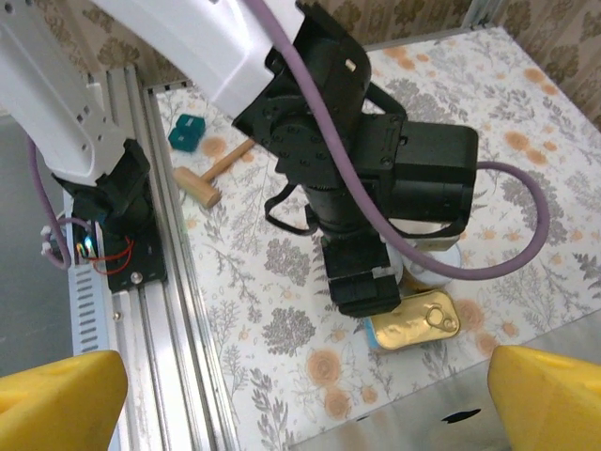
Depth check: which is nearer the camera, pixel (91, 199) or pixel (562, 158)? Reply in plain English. In the depth comparison of pixel (91, 199) and pixel (562, 158), the closer one is pixel (91, 199).
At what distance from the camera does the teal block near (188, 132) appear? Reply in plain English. The camera sees the teal block near (188, 132) at a depth of 0.554 metres.
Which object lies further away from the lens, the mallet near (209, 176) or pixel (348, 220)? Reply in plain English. Comparing the mallet near (209, 176) with pixel (348, 220), the object at greater depth is the mallet near (209, 176).
